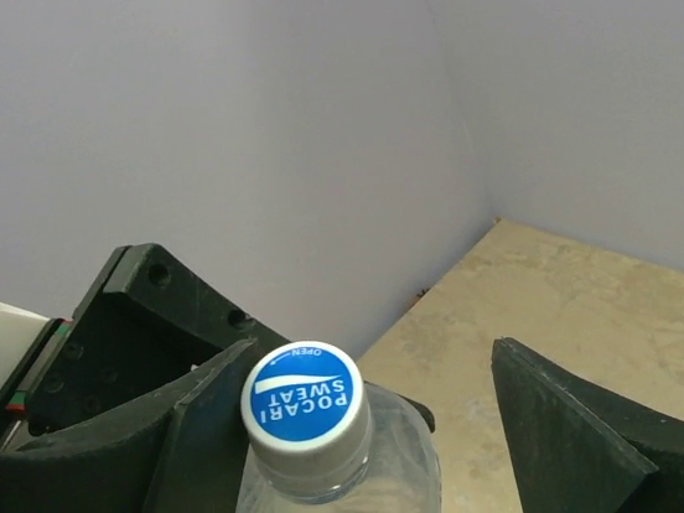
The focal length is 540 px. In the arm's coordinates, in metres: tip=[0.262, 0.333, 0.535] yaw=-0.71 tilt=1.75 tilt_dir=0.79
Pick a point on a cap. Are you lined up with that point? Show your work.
Cap: at (301, 404)
Going straight down, the gripper lands at: (426, 446)
Gap right in the picture ≈ -0.014 m
Gap up in the picture ≈ -0.022 m (measured parallel to the ground, though from here the point appears above the landing spot)
Picture right, in the arm's axes = (cos(yaw), sin(yaw)) = (cos(-0.71), sin(-0.71)) = (0.758, -0.652)
Picture up, in the arm's axes = (-sin(yaw), cos(yaw)) = (0.652, 0.758)
Move = gap right · picture right + gap up · picture up = -0.014 · (0.758, -0.652) + (-0.022) · (0.652, 0.758) = (-0.025, -0.008) m
Target = tip + move = (0.262, 0.333) + (-0.025, -0.008) = (0.237, 0.325) m
Distance to move = √((-0.025)² + (-0.008)²) = 0.026 m
Lined up (within 0.02 m)? 0.026 ≥ 0.02, so no
